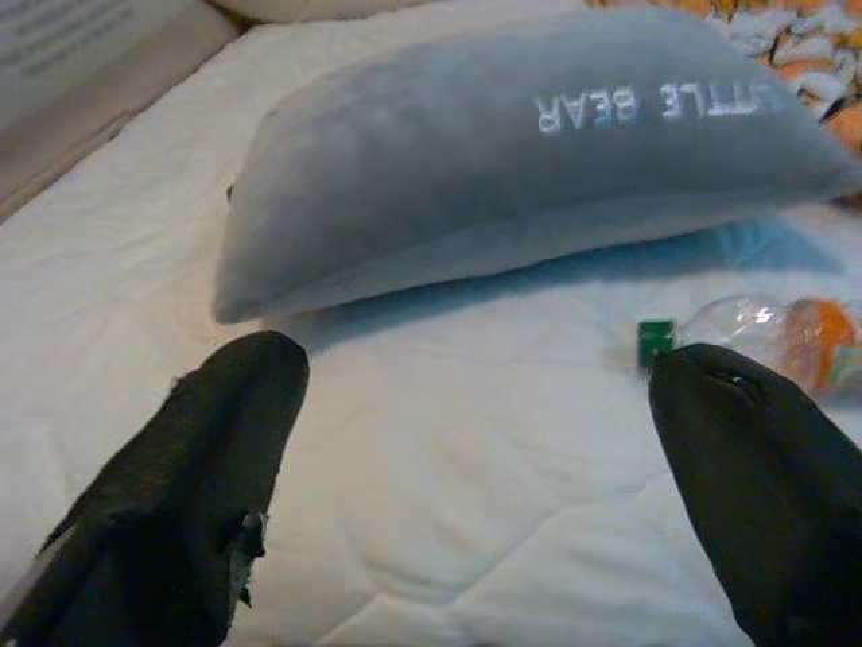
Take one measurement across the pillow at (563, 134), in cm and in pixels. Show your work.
Actual size ≈ 36.5 cm
Edges: (230, 205), (788, 87)
Size in the image = √((788 - 230)² + (205 - 87)²) = 570 px
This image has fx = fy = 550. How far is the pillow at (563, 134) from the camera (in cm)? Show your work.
Depth = focal length × actual size / size in the image = 550 × 36.5 / 570 = 35.2 cm
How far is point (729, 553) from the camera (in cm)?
7.5
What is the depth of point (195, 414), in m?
0.069
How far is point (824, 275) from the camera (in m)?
0.379
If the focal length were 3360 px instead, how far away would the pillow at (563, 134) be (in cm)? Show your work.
Depth = focal length × actual size / size in the image = 3360 × 36.5 / 570 = 215.2 cm
